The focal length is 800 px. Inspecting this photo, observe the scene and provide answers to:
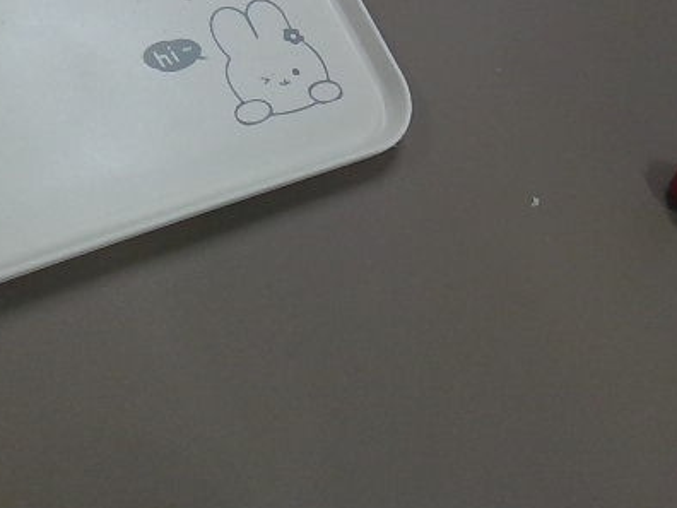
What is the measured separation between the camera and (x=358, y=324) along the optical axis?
1.153 feet

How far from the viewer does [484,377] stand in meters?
0.367

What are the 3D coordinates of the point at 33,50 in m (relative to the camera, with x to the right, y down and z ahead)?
(-0.130, -0.087, 0.336)

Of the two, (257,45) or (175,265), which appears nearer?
(175,265)

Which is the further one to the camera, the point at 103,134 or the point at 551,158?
the point at 551,158

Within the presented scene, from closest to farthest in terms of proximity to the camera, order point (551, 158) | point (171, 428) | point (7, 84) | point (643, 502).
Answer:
point (171, 428) → point (7, 84) → point (643, 502) → point (551, 158)

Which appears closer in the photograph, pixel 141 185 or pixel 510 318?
pixel 141 185

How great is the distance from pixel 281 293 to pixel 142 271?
5.9cm

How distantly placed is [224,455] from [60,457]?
0.060 m

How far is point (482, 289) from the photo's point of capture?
385 millimetres

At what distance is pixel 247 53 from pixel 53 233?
0.130 meters

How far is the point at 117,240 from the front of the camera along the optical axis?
0.314 m

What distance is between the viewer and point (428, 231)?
1.260 ft

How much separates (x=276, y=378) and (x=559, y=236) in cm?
17.7

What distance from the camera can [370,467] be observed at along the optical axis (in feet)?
1.083

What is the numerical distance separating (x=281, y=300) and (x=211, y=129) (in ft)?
0.275

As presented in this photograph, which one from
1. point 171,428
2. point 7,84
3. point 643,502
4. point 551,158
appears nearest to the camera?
point 171,428

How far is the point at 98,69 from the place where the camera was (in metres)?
0.345

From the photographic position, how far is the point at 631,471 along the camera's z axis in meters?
0.380

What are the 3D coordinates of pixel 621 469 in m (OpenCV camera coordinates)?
(0.133, 0.102, 0.378)

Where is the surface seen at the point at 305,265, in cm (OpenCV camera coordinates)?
(-1.5, 0.5, 35.2)

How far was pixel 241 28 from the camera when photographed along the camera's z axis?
1.254 feet

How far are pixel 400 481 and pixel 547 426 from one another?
0.082 metres
